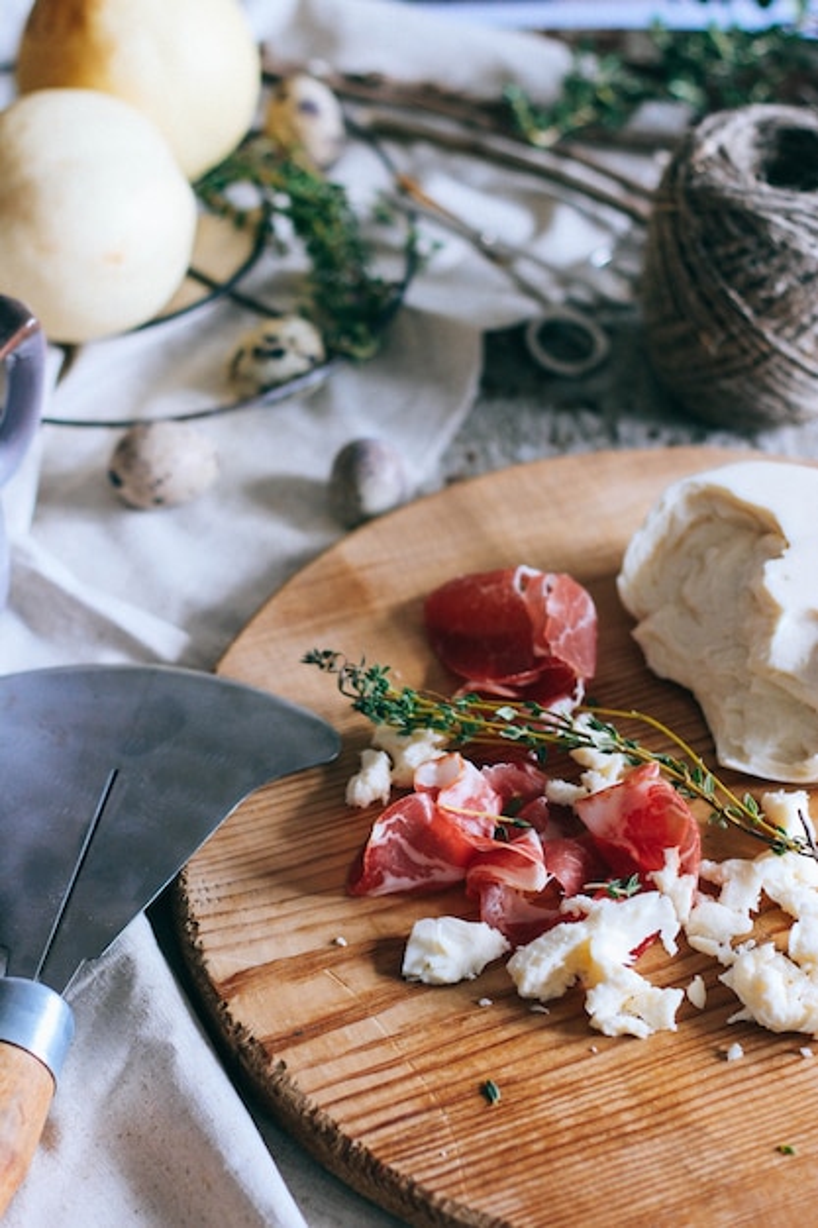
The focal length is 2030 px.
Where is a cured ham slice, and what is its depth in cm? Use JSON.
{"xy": [514, 632], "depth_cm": 56.8}
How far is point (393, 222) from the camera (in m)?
0.722
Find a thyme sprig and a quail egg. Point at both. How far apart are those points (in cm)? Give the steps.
Thyme sprig: pixel (318, 234), depth ≈ 67.7 cm
Quail egg: pixel (161, 465), depth ≈ 61.6 cm
Offset across the image ≈ 9.3 cm
Depth offset = 67.7 - 61.6 = 6.1 cm
Total distance = sqrt(offset across the image^2 + depth offset^2) = sqrt(9.3^2 + 6.1^2) = 11.1 cm
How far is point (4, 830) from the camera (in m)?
0.517
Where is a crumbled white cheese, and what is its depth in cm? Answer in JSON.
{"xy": [605, 964], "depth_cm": 49.4}
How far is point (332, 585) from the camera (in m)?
0.594
